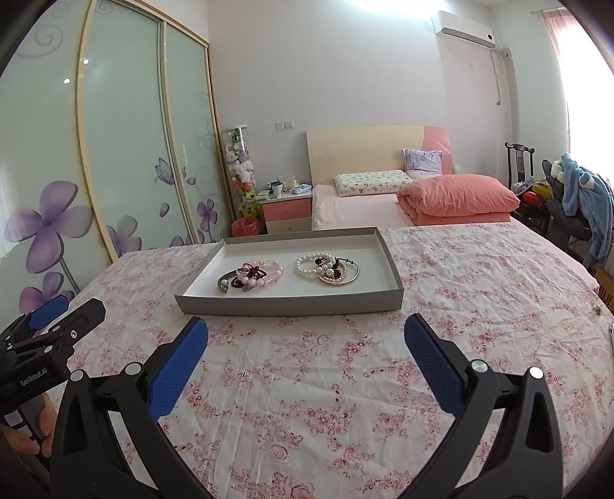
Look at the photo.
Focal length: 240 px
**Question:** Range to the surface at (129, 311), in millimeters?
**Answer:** Approximately 338 millimetres.

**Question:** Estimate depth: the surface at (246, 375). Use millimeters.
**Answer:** Approximately 224 millimetres.

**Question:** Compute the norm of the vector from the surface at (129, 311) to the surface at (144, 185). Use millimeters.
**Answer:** Approximately 1141 millimetres.

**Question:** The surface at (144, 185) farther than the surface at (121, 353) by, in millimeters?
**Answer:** Approximately 894 millimetres.

